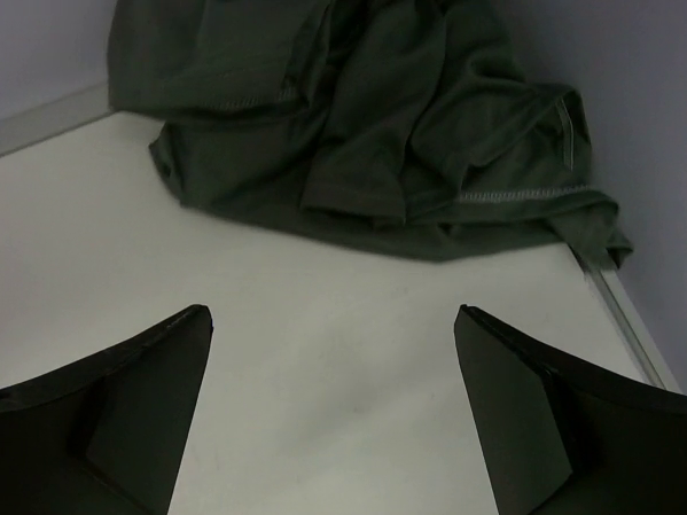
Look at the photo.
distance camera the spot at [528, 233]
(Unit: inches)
12.2 in.

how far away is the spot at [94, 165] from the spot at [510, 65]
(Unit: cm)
28.3 cm.

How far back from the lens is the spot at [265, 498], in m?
0.264 m.

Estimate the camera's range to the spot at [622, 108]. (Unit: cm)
29.2 cm.

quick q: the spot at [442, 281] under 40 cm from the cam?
Yes.

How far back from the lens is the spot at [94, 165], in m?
0.288 m.

